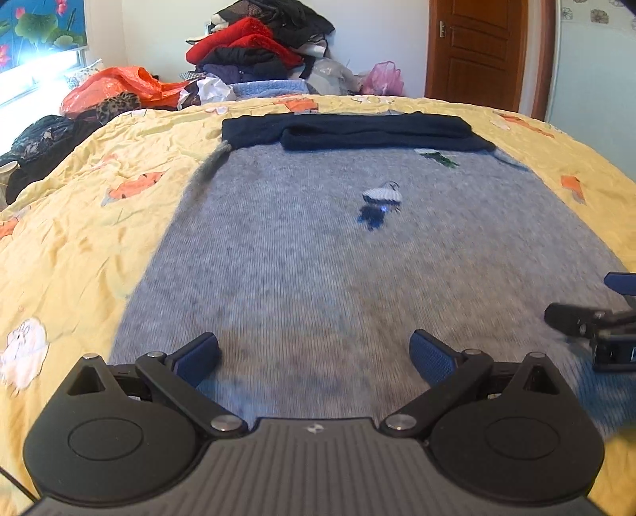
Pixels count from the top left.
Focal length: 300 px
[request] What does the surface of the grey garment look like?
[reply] It has a fine ribbed knit texture with a few small decorative motifs on it.
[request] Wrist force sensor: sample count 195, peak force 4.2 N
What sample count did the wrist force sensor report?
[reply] The wrist force sensor reported a sample count of 195.
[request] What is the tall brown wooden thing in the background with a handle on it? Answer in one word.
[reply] Door
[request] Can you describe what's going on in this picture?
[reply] A grey knit garment with a dark navy band lies spread on a yellow patterned bedspread in front of a black gripper, with piles of clothes and bags and a wooden door in the background.
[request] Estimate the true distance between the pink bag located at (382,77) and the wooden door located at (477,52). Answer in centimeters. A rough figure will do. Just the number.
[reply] 96
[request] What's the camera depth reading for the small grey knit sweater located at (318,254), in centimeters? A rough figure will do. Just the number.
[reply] 20
